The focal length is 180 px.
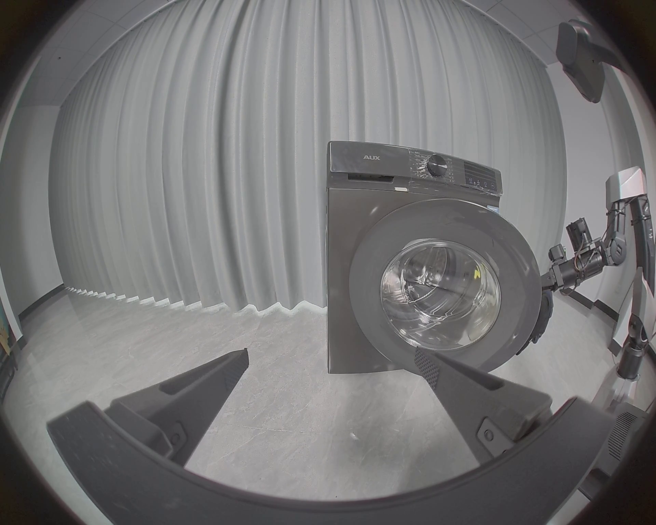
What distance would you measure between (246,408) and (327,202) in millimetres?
768

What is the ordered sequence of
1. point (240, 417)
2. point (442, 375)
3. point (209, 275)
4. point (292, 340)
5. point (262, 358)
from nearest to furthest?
point (442, 375) < point (240, 417) < point (262, 358) < point (292, 340) < point (209, 275)

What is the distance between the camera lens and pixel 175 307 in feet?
3.518

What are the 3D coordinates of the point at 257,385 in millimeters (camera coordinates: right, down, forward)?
(-289, 510, 618)

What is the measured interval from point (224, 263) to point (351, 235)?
0.856m

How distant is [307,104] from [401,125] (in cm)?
54.4

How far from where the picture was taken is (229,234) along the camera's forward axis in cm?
97.2

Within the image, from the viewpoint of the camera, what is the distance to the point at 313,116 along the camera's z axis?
0.767 meters

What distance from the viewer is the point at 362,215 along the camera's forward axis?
0.460m

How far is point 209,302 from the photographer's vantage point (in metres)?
1.091

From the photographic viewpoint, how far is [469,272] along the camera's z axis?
527 mm

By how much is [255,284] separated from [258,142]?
2.749ft

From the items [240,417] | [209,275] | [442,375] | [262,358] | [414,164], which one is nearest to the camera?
[442,375]

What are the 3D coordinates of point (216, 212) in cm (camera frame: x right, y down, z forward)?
(-62.3, -28.2, 88.0)

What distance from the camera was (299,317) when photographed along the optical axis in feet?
3.531

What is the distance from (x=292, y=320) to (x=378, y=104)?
53.66 inches

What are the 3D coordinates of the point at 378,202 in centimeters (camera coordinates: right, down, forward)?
(13.4, -15.9, 44.6)

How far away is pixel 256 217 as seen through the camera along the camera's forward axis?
0.960m

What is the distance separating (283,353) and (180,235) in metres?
0.975

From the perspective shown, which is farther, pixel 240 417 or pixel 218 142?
pixel 218 142

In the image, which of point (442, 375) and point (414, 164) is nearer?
point (442, 375)

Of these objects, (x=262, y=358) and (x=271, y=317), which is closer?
(x=262, y=358)

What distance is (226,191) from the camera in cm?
88.7
